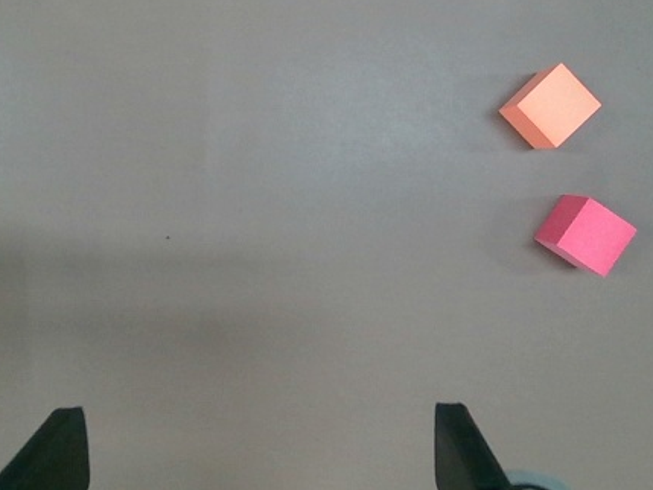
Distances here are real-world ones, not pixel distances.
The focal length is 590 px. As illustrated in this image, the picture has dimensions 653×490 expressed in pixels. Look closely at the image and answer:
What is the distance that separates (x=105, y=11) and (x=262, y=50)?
6.99 inches

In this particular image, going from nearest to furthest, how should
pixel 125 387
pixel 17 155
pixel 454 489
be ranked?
pixel 454 489 → pixel 17 155 → pixel 125 387

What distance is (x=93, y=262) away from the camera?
25.76 inches

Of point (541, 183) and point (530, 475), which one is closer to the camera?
point (541, 183)

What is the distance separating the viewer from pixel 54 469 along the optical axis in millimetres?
134

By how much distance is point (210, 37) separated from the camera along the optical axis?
0.627m

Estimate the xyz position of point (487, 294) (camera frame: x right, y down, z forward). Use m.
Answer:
(0.182, 0.055, 0.681)

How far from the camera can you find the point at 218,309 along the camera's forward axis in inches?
26.32

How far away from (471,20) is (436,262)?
0.271 metres

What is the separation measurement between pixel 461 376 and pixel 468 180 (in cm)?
22.4

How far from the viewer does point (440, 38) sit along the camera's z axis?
2.096 feet

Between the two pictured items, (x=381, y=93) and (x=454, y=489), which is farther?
(x=381, y=93)

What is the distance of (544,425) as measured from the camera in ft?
2.312

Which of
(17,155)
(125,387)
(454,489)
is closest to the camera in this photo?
(454,489)

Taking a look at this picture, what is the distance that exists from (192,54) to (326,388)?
0.405 m

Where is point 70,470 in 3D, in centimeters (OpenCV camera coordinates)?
(-6.0, 5.3, 13.9)

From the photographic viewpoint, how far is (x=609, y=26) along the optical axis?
0.645 m

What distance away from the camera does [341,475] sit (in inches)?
27.61

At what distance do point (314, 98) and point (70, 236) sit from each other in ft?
1.029

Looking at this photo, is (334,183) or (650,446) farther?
(650,446)

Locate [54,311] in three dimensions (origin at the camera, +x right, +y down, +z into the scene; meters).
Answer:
(-0.309, 0.075, 0.660)

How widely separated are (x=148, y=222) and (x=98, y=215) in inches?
2.24

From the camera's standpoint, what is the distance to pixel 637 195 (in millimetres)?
672
